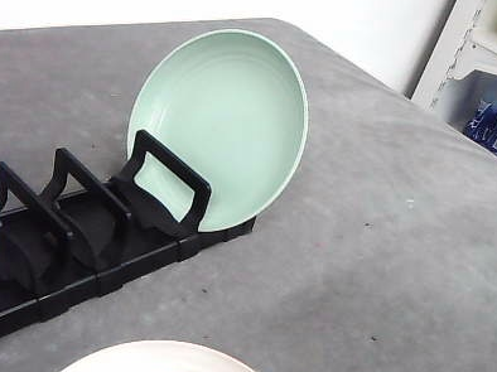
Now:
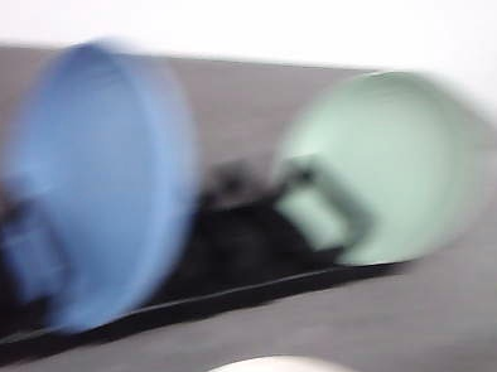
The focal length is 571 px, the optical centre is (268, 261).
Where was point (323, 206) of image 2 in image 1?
[168, 177]
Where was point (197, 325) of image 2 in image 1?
[50, 323]
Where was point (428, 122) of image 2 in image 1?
[253, 84]
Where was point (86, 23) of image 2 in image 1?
out of view
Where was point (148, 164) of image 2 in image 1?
out of view
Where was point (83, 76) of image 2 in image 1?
out of view
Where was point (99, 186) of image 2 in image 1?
out of view
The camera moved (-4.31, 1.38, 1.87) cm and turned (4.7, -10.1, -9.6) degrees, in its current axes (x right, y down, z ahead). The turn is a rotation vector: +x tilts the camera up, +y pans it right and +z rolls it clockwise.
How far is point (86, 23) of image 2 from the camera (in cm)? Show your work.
Same point in image 1: out of view, so can't triangulate
Estimated depth ≈ 75.5 cm
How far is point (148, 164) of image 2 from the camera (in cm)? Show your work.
Same point in image 1: out of view, so can't triangulate
Estimated depth ≈ 35.7 cm
